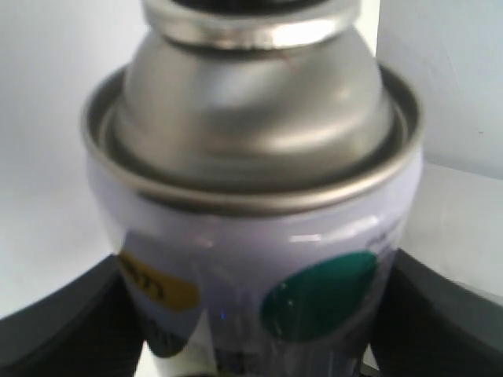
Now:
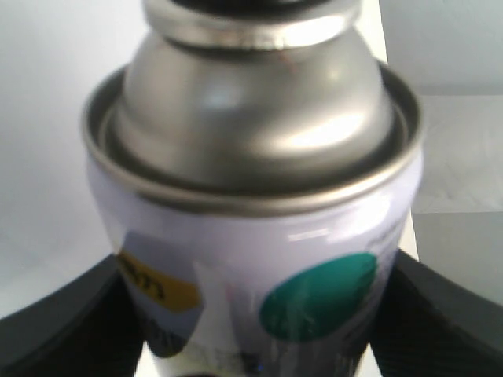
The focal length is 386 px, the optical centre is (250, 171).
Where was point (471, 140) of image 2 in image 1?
[430, 204]
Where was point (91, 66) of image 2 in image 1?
[98, 25]
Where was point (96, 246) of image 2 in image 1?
[55, 191]
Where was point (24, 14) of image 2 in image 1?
out of view
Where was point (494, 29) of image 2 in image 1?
[473, 109]
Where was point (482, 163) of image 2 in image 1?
[436, 229]
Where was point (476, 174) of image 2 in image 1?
[428, 238]
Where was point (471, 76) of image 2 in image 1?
[444, 146]
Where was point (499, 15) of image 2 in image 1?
[480, 97]
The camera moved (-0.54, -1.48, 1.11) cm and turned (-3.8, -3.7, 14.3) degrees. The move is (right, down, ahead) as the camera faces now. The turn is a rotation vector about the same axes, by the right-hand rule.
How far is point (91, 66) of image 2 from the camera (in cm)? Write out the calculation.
Match in image 1: (98, 25)
Lens distortion: small
Corrected for the turn = (98, 25) rotated by (3.8, 3.7, -14.3) degrees = (89, 39)
Disparity in y = 39 - 66 = -27 px
Pixels from centre = 39 - 171 = -132 px
Depth = (focal length * move down - pixels from centre * move ahead) / disparity = (386 * (-1.48) - (-132) * 1.11) / (-27) = (-571.28 - (-146.52)) / (-27) = -424.76 / (-27) = 15.7 cm
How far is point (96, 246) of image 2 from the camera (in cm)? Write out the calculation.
Match in image 1: (55, 191)
Lens distortion: small
Corrected for the turn = (55, 191) rotated by (3.8, 3.7, -14.3) degrees = (93, 208)
Disparity in y = 208 - 246 = -38 px
Pixels from centre = 208 - 171 = 37 px
Depth = (focal length * move down - pixels from centre * move ahead) / disparity = (386 * (-1.48) - 37 * 1.11) / (-38) = (-571.28 - 41.07) / (-38) = -612.35 / (-38) = 16.1 cm
